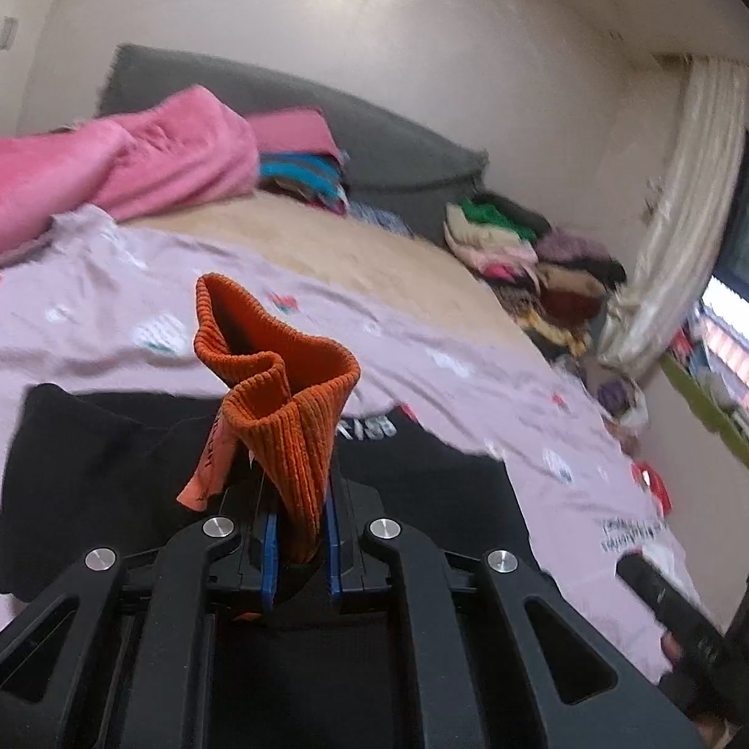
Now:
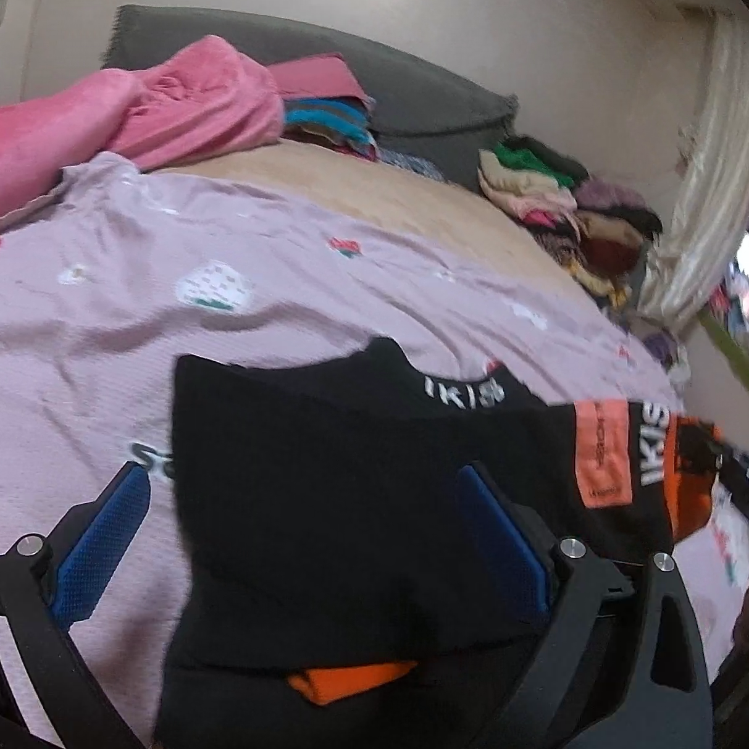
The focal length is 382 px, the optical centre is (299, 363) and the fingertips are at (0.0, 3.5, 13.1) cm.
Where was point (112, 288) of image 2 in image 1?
[86, 328]
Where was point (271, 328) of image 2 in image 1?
[200, 368]
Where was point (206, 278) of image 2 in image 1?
[156, 325]
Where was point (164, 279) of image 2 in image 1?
[124, 324]
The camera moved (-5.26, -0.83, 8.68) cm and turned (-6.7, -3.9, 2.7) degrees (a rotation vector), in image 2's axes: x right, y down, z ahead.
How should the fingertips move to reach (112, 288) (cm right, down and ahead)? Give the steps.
Match in image 1: (86, 328)
Lens distortion: too large to triangulate
Estimated depth ≈ 29.2 cm
Right of the camera ≈ -15.9 cm
Down from the camera ≈ -6.4 cm
Offset = (right, down, depth) − fingertips = (-15.9, -6.4, 29.2) − (0.0, 3.5, 13.1) = (-15.9, -9.9, 16.1) cm
If I closed now, would that point be between the fingertips? no
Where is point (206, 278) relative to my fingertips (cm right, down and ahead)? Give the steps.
Match in image 1: (156, 325)
Lens distortion: too large to triangulate
Estimated depth ≈ 30.9 cm
Right of the camera ≈ -7.8 cm
Down from the camera ≈ -7.2 cm
Offset = (right, down, depth) − fingertips = (-7.8, -7.2, 30.9) − (0.0, 3.5, 13.1) = (-7.8, -10.7, 17.8) cm
If I closed now, would that point be between the fingertips? no
